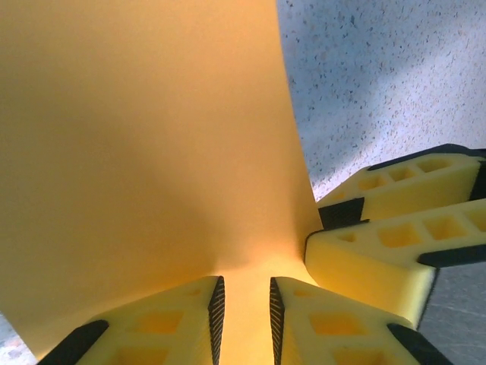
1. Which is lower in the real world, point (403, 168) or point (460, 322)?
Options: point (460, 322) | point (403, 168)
point (403, 168)
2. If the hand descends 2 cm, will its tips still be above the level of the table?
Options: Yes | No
Yes
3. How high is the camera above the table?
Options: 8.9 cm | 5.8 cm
8.9 cm
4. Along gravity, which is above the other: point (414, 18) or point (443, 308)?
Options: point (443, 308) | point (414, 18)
point (443, 308)
